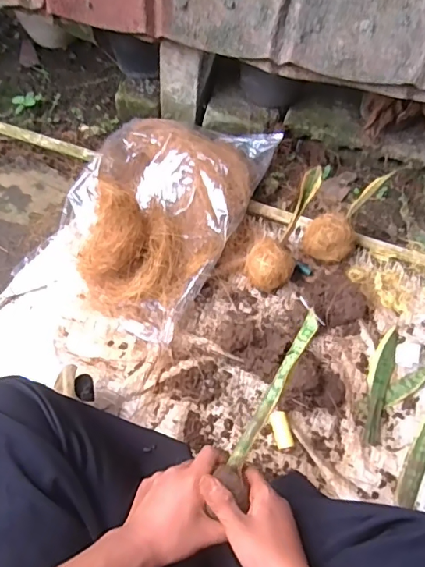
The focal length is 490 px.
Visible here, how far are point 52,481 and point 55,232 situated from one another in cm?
51.0

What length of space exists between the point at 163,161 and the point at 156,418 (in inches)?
17.51

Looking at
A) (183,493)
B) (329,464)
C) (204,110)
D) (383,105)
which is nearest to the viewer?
(183,493)

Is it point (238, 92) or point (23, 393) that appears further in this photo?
point (238, 92)

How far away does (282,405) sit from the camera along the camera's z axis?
724mm

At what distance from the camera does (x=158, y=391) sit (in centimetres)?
74.7

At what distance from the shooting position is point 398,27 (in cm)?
66.1

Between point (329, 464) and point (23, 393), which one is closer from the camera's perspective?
point (23, 393)

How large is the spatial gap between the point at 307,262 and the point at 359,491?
1.237 feet

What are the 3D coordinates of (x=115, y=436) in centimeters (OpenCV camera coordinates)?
(-11.8, 18.5, 58.1)

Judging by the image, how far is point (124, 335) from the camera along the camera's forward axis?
78.6 centimetres

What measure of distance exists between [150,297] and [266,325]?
19.7cm

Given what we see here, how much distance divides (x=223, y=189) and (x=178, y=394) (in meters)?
0.349

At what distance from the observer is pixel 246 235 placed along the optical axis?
2.904ft

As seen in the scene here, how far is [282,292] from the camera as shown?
0.859m

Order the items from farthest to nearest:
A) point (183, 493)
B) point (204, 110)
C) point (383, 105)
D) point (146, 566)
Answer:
point (204, 110) > point (383, 105) > point (183, 493) > point (146, 566)

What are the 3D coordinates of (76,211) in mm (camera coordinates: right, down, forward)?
(-245, -129, 862)

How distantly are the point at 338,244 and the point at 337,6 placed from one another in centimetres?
35.0

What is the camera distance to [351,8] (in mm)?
661

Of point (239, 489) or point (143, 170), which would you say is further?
point (143, 170)

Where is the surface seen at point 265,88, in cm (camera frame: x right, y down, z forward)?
(9.9, -37.4, 95.2)

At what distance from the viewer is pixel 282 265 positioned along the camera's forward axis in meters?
0.801

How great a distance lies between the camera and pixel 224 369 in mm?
779
